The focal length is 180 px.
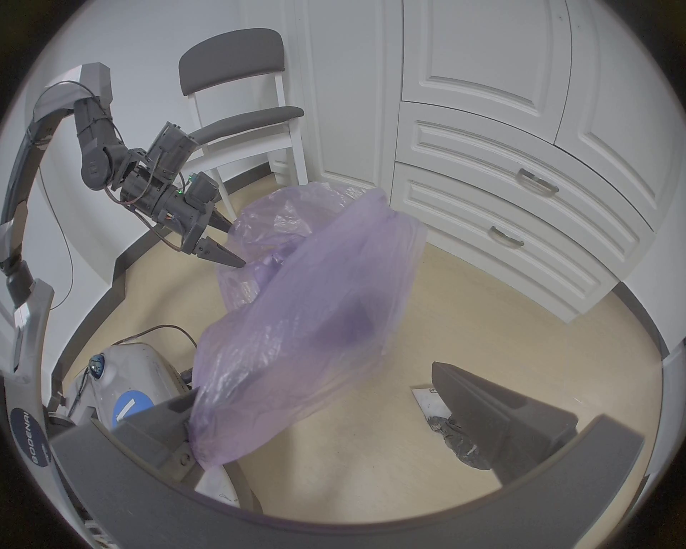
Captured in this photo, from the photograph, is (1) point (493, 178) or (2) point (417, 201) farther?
(2) point (417, 201)

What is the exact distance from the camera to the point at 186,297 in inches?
21.44

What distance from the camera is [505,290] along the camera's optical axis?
49.9 centimetres

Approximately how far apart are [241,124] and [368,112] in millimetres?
380

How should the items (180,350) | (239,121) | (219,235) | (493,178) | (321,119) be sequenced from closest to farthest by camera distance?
(239,121)
(493,178)
(180,350)
(321,119)
(219,235)

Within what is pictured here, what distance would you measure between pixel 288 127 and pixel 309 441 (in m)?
0.692

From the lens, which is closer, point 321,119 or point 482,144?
point 482,144

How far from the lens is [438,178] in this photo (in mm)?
466

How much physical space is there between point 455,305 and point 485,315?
0.334ft

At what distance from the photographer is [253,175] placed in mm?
1121

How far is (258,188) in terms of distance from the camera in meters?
1.054

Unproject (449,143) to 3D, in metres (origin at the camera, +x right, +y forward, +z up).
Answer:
(0.279, 0.379, 0.344)

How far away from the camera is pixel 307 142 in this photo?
0.686 metres

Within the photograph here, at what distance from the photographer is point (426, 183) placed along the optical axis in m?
0.503

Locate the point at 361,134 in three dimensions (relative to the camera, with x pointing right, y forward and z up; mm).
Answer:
(62, 525, 469)

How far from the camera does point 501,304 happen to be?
469 millimetres

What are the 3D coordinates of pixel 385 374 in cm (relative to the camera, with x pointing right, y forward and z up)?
(9.7, 38.2, -22.4)

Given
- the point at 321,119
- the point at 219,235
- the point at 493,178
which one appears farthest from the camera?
the point at 219,235

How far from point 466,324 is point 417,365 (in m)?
0.187

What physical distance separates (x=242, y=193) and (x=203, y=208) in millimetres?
1011

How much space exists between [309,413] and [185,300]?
56.8 cm

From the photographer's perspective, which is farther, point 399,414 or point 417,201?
point 417,201

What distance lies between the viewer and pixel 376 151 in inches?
21.20
